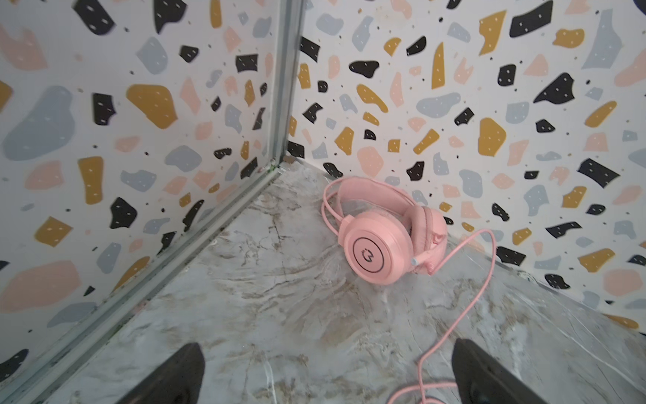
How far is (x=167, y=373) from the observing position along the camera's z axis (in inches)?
3.19

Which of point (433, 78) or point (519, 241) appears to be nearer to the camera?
point (433, 78)

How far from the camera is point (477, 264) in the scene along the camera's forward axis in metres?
0.464

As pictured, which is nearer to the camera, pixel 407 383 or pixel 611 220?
pixel 407 383

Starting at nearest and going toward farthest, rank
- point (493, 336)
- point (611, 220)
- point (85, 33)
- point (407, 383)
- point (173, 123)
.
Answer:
point (85, 33) → point (407, 383) → point (173, 123) → point (493, 336) → point (611, 220)

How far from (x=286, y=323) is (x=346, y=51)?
1.330 ft

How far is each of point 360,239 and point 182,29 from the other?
0.313m

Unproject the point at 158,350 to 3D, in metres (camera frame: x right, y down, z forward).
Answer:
(-0.175, 0.148, 0.267)

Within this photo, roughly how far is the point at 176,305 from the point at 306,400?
0.597 feet

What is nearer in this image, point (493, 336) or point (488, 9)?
point (488, 9)

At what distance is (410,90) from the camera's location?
16.63 inches

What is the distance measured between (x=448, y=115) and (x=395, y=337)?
1.101ft

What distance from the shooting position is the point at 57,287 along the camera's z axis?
27.1 cm

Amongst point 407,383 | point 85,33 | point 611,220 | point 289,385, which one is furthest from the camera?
point 611,220

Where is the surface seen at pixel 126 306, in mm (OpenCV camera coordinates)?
(-231, 115, 299)

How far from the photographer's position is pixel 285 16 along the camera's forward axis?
1.369ft

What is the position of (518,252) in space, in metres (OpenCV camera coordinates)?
(0.391, 0.095, 0.487)

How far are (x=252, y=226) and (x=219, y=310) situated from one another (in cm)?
13.2

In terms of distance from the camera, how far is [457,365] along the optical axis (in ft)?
0.253

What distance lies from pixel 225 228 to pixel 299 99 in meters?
0.279

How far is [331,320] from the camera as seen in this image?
0.328 metres

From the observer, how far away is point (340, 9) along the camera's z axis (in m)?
0.406

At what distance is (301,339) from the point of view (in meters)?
0.305
